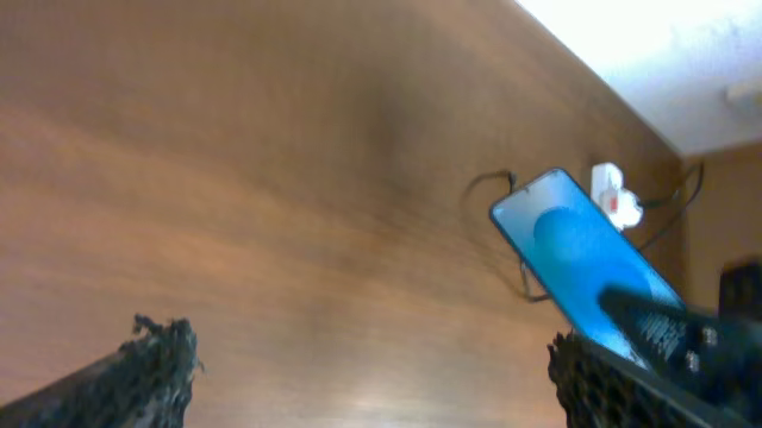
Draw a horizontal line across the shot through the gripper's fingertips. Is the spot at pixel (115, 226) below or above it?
Above.
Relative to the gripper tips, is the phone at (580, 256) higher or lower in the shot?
Higher.
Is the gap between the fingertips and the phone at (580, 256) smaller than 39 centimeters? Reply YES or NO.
YES.
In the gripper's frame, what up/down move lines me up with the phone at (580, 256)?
Down: 9.2 centimeters.
